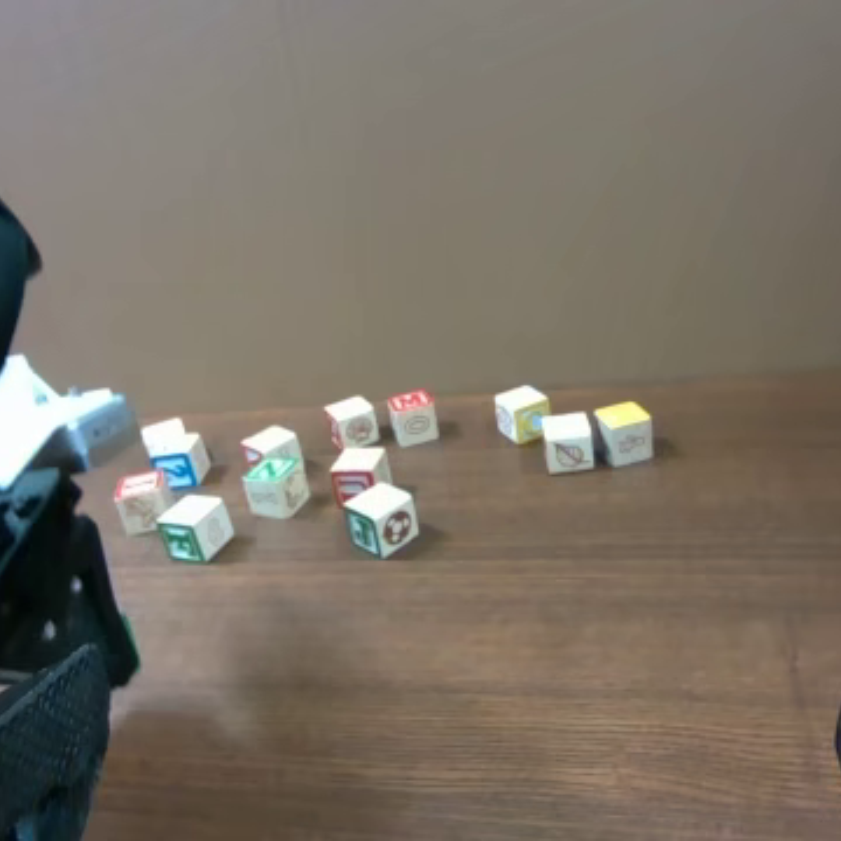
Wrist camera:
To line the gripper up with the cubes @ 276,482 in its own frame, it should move 5 in left and 7 in down.
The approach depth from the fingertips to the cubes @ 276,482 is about 14 in.
